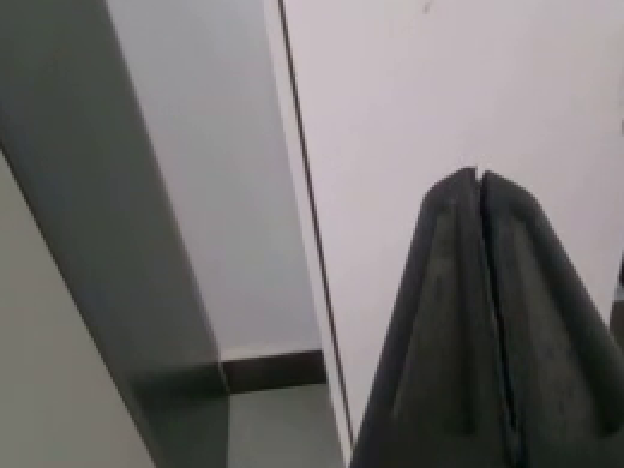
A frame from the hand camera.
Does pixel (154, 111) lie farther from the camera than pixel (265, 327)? No.
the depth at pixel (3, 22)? 55.5 cm.
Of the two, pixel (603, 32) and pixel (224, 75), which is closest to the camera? Pixel (603, 32).
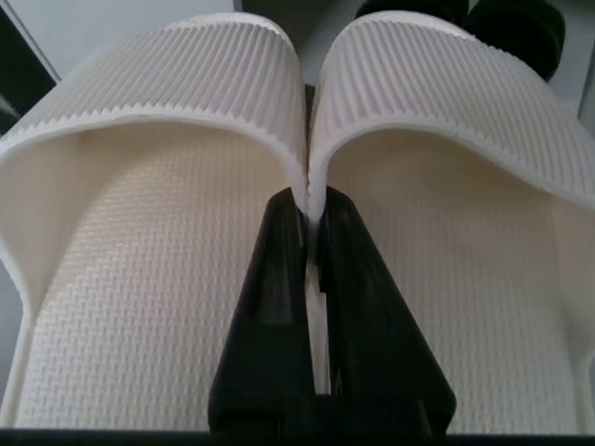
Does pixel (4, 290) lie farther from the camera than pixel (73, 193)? Yes.
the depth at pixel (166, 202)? 20.2 cm.
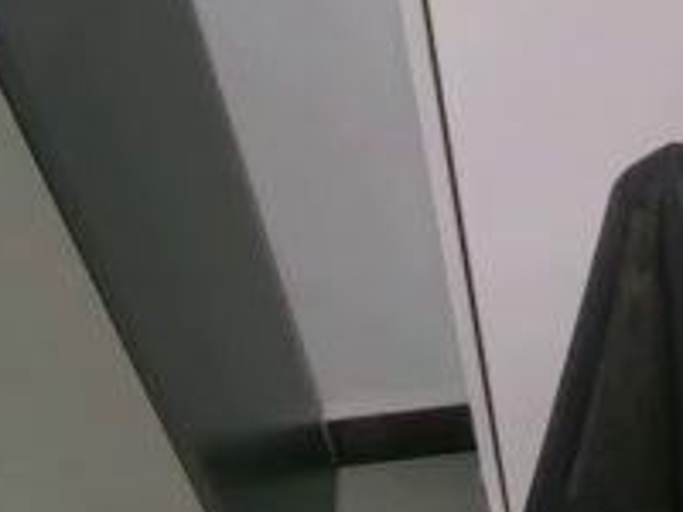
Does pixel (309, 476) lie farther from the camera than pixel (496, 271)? Yes.
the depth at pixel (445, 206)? 59.0 cm.
